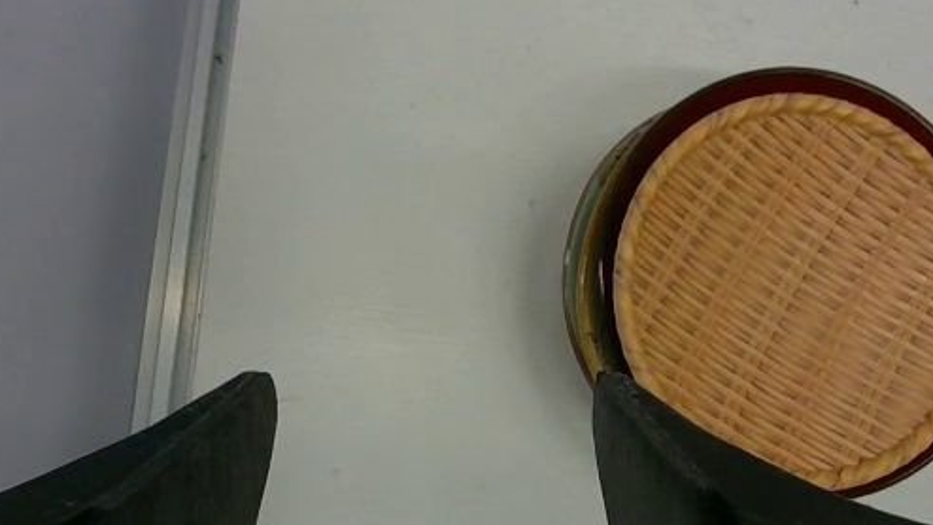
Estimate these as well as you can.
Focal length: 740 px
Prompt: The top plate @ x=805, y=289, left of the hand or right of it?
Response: right

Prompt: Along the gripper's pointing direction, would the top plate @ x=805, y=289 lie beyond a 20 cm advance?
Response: nope

